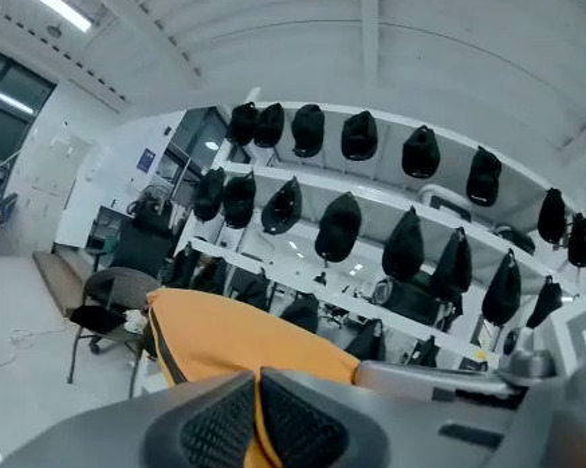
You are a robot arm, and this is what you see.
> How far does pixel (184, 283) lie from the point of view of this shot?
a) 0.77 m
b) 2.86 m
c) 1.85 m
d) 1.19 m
a
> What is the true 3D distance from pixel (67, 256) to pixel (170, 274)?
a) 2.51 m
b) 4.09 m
a
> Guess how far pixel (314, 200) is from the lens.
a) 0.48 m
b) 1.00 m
b
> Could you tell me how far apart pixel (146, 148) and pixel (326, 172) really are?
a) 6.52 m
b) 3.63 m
b
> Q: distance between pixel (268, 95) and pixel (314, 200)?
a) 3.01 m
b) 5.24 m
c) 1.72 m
c
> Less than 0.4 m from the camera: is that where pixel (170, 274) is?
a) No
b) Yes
a
